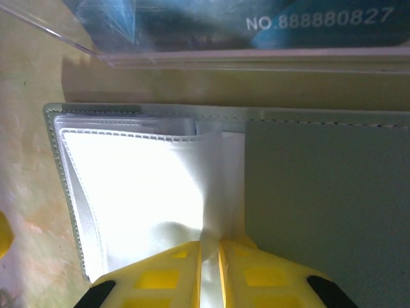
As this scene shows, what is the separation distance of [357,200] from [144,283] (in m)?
0.063

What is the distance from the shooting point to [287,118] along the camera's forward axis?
0.070 metres

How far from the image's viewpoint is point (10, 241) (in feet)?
0.303

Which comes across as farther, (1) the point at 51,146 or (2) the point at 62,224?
(2) the point at 62,224

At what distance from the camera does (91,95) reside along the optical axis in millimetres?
110

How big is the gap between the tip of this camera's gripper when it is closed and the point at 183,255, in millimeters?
18

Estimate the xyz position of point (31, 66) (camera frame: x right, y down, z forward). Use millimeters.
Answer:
(-90, -45, 127)

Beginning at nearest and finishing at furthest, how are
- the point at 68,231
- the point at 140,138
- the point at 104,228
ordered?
the point at 140,138, the point at 104,228, the point at 68,231

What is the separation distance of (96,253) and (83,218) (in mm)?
23

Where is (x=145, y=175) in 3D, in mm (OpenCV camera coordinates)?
(-23, 8, 94)

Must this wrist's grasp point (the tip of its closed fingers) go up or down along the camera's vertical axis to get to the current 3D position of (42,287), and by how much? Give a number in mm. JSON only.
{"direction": "down", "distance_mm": 77}

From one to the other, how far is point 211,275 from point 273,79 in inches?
3.02

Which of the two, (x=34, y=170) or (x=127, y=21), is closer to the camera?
(x=127, y=21)

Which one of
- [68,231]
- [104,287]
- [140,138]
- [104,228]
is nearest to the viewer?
[104,287]

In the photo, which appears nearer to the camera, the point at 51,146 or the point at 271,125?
the point at 271,125

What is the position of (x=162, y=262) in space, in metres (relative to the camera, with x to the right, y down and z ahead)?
(-0.013, 0.032, 0.073)

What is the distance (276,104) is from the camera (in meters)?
0.072

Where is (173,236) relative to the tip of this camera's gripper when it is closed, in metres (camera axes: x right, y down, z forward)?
(-0.015, -0.003, 0.008)

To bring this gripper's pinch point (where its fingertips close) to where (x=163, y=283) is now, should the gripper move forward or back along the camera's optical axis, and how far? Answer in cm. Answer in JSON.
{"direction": "back", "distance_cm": 2.1}

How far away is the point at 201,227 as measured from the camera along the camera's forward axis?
9.2cm

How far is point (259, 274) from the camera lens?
0.232ft

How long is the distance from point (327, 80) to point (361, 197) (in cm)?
3.2

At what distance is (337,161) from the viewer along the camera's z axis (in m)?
0.067

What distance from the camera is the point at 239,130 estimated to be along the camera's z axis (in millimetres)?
78

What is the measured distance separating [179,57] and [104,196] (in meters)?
0.068

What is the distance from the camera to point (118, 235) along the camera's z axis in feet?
0.381

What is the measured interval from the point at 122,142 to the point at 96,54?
3.6 centimetres
